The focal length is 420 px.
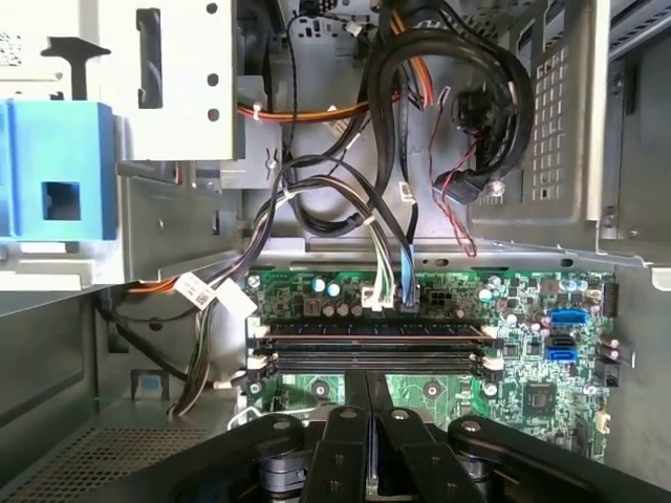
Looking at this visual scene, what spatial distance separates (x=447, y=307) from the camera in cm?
27.1

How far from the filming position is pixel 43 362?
0.243m

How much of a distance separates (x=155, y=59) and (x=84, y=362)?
0.236 metres

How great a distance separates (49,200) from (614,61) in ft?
1.055

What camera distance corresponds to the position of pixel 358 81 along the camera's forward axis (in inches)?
10.66

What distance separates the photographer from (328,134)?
0.272 metres

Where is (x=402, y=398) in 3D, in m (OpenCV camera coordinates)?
(0.044, 0.096, 0.277)

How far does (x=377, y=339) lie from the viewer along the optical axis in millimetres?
263

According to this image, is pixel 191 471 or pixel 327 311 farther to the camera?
pixel 327 311

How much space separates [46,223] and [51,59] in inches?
1.92

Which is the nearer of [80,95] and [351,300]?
[80,95]

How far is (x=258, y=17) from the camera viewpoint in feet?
0.665

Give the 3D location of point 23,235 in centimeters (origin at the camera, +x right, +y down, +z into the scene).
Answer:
(-8.8, -0.6, 11.5)

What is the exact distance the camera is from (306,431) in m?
0.111

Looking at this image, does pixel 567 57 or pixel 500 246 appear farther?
pixel 500 246

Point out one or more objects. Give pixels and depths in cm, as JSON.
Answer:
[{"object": "ram", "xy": [367, 339], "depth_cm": 26.0}]

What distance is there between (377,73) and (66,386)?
0.866 ft

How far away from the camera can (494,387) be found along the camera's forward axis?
273 mm
